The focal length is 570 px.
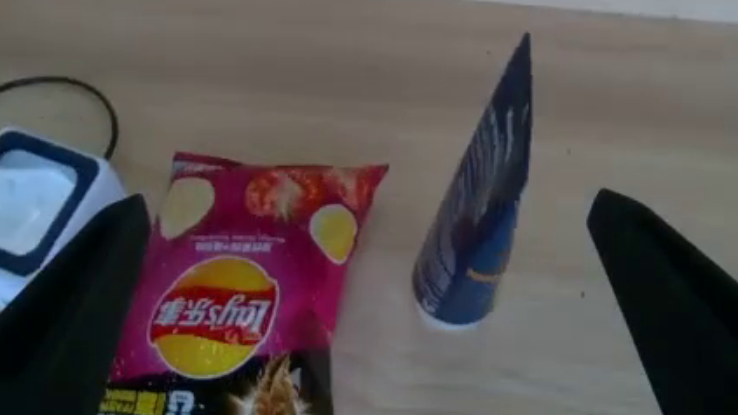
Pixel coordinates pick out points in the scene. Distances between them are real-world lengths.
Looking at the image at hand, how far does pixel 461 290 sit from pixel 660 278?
230 millimetres

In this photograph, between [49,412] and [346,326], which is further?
[346,326]

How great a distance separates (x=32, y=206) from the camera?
0.360 meters

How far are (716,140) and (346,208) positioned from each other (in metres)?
0.335

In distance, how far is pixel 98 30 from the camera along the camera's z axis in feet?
1.816

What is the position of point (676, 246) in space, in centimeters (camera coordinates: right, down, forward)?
(5.4, 0.7, 10.3)

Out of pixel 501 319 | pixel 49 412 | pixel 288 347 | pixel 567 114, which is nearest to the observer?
pixel 49 412

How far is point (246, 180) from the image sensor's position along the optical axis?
0.394 m

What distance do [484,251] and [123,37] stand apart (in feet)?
1.432

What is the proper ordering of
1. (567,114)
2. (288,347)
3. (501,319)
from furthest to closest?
(567,114), (501,319), (288,347)

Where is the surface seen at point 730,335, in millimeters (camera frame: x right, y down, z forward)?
(53, 19, 86)

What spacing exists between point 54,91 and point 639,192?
51.2 centimetres

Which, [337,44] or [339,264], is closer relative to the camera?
[339,264]

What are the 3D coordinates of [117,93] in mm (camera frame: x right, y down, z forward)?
(-228, -103, 507)

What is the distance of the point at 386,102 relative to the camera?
505 millimetres

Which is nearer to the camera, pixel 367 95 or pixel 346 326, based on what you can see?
pixel 346 326

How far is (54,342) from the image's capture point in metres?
0.077

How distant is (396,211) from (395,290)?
0.219 feet

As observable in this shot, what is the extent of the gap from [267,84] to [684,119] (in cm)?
36.5

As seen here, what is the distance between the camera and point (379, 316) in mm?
396

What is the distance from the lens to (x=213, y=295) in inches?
13.12

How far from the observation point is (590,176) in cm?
47.1

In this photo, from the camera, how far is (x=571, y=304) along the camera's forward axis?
0.411 meters
